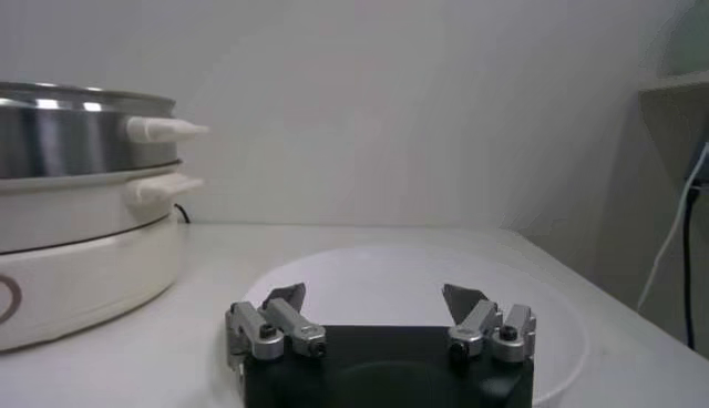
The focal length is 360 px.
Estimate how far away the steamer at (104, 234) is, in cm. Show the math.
Actual size ≈ 21.9 cm
Edges: (104, 90), (104, 322)
Size in the image = 322 - 90 = 232 px
Distance from the camera = focal length × actual size / size in the image = 360 × 21.9 / 232 = 34.0 cm
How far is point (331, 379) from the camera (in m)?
0.129
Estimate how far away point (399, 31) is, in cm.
66.5
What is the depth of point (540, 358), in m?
0.301
